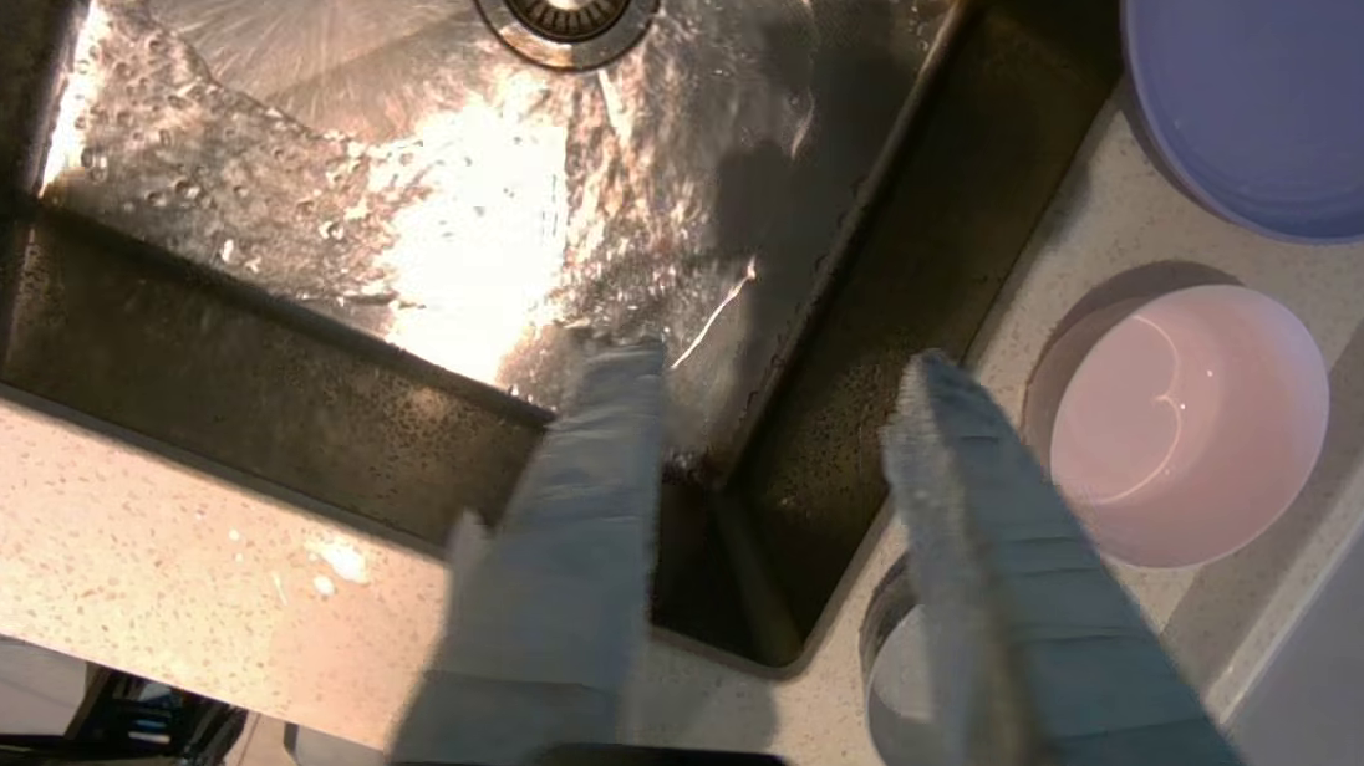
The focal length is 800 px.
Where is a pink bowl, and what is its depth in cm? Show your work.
Pixel: (1187, 422)
Edge pixels: (1122, 317), (1264, 530)
Size in the image = √((1264 - 1122)² + (530 - 317)²) = 256 px
Real size ≈ 11.1 cm
Distance from the camera = focal length × real size / size in the image = 800 × 11.1 / 256 = 34.7 cm
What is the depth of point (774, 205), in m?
0.545
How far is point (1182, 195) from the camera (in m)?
0.339
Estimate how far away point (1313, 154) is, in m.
0.327
